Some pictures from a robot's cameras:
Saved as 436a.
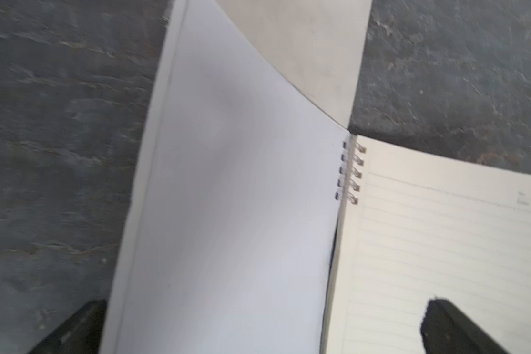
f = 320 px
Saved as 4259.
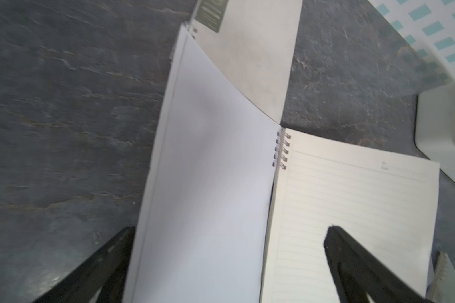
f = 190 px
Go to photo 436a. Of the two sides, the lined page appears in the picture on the right.
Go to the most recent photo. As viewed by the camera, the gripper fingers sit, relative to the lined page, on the left.
